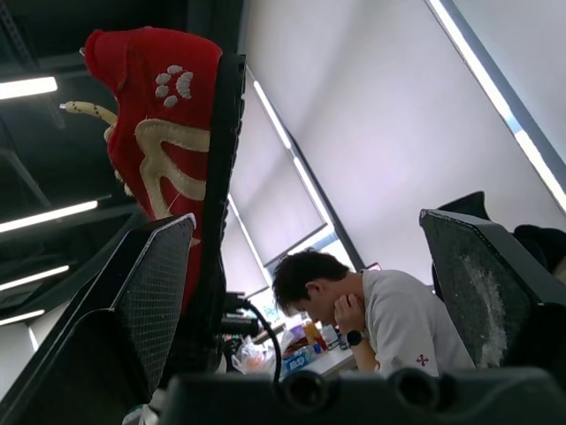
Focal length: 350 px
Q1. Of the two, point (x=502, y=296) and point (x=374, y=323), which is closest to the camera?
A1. point (x=502, y=296)

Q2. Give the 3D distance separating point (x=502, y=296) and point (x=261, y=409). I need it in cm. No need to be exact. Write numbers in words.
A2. five centimetres

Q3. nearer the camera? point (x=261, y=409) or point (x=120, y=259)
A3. point (x=261, y=409)

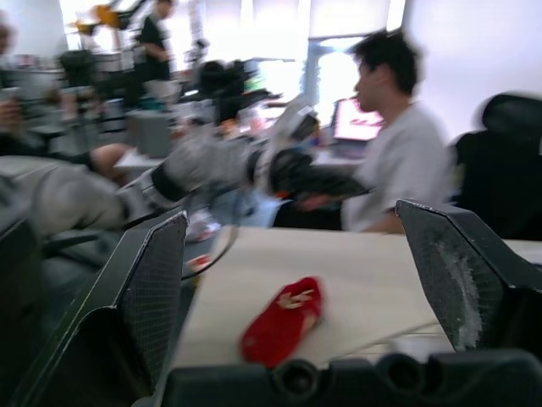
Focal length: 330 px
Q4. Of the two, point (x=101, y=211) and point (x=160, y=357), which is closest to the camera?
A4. point (x=160, y=357)

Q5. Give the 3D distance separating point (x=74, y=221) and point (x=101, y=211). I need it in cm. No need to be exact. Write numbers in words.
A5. four centimetres

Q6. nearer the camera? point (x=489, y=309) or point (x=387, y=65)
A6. point (x=489, y=309)

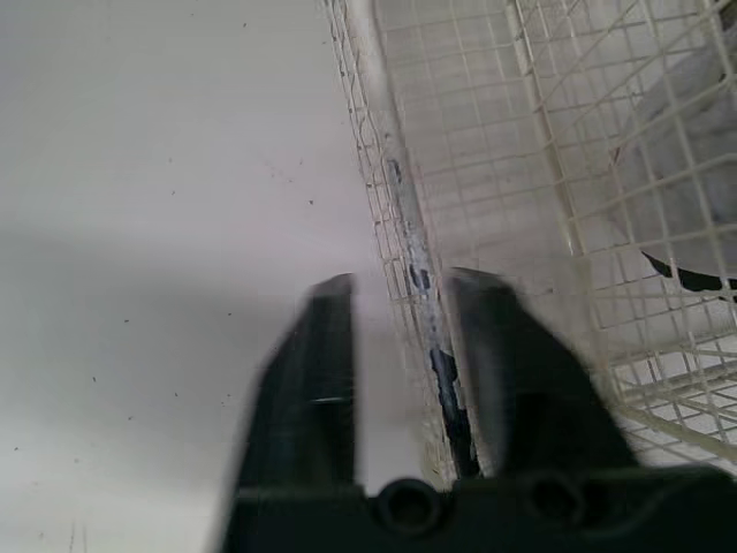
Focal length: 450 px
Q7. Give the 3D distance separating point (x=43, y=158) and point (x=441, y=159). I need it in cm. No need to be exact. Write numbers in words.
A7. sixteen centimetres

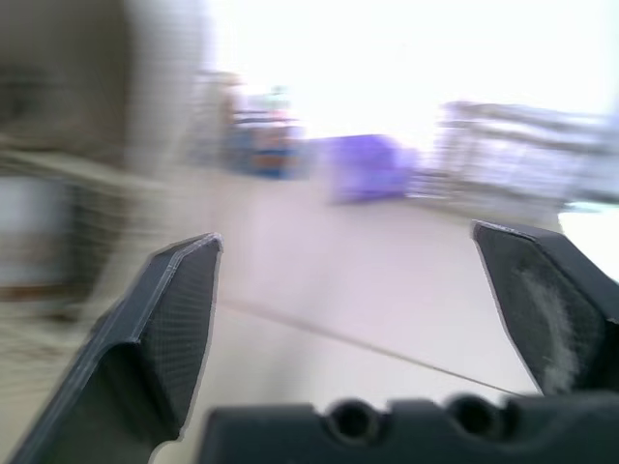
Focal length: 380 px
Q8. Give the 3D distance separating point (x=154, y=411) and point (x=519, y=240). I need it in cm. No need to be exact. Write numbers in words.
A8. eight centimetres

